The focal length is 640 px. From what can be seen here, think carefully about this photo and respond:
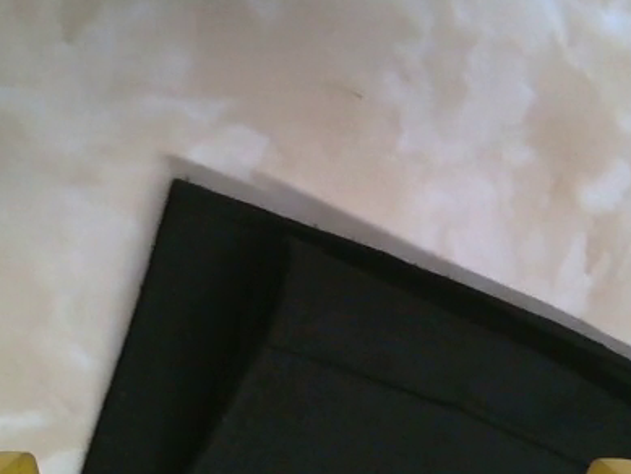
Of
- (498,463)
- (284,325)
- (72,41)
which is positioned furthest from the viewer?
(498,463)

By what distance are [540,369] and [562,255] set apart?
0.039 metres

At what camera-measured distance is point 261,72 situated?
0.563 feet

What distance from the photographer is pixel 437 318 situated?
0.196 m

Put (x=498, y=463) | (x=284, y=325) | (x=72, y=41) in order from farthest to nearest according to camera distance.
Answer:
1. (x=498, y=463)
2. (x=284, y=325)
3. (x=72, y=41)

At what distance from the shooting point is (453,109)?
19.6cm

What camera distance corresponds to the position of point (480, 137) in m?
0.200

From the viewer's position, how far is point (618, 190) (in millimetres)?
225

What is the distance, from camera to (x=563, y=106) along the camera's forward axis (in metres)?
0.213

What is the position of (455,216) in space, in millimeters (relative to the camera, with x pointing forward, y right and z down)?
(198, 43, -6)

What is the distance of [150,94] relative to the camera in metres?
0.160

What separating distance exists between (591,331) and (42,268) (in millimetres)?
178

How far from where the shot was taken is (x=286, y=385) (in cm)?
17.8

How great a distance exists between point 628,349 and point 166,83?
0.184m

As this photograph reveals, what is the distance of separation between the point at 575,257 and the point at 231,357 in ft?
0.405

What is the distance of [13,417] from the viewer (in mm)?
151

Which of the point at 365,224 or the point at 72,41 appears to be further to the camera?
the point at 365,224

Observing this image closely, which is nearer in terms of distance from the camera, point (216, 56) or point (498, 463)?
point (216, 56)

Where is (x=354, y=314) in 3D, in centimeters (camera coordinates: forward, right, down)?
(18.5, 1.1, 2.2)

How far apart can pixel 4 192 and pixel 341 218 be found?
8.8 cm

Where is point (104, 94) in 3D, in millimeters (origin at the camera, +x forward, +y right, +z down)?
(156, -52, -35)

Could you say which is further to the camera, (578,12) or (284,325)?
(578,12)
